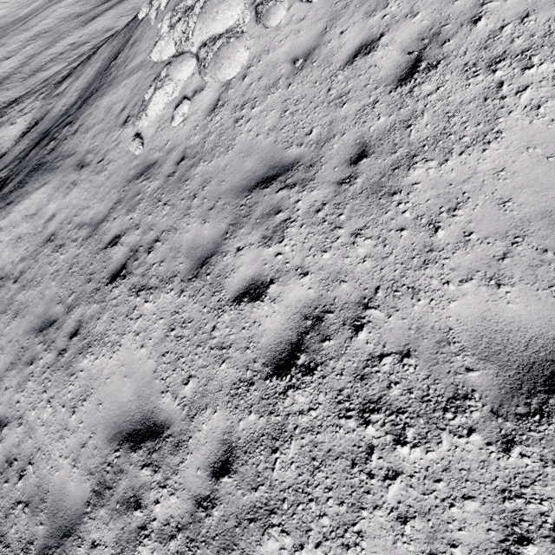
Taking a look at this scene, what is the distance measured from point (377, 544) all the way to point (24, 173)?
16.5 meters

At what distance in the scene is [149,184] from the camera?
6.41m

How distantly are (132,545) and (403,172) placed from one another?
17.9ft

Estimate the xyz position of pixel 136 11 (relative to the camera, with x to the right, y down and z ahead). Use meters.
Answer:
(-33.61, -63.40, 66.19)

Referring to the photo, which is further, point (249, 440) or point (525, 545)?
point (249, 440)

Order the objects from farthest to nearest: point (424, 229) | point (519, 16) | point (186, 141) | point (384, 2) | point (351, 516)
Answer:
point (186, 141) → point (384, 2) → point (519, 16) → point (424, 229) → point (351, 516)

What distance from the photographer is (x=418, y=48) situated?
3.88m

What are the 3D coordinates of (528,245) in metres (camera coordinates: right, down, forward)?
(2.30, -0.29, 2.54)

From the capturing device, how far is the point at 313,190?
393 cm

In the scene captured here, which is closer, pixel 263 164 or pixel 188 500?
pixel 188 500

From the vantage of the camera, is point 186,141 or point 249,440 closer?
point 249,440

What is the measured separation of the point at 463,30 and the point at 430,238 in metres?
2.97

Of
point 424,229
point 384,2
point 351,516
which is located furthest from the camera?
point 384,2

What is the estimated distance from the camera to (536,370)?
2.22 metres

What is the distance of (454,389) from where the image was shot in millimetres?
2408

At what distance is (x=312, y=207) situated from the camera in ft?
12.5

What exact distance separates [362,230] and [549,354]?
200 cm

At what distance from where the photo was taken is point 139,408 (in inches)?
155

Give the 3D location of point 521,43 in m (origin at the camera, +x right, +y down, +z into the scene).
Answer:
(2.81, -2.69, 3.20)

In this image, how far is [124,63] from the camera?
1135cm

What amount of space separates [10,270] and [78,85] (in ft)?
51.6

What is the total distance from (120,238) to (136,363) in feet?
10.1

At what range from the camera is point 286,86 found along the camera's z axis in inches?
202
